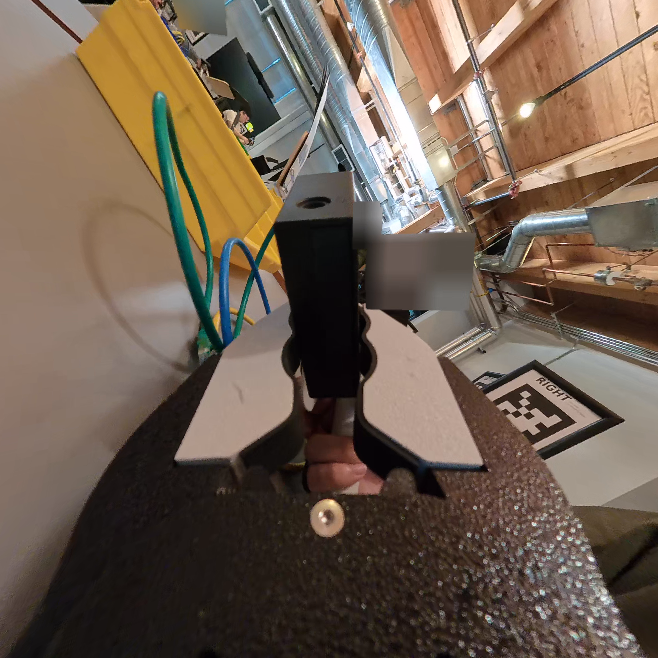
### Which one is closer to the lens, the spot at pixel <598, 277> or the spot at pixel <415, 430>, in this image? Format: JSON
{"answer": "spot at pixel <415, 430>"}

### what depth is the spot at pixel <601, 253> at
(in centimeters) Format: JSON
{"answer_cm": 292.4}

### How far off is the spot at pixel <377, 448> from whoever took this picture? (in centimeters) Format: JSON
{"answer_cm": 6.9}

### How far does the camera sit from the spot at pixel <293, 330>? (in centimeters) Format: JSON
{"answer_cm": 10.5}

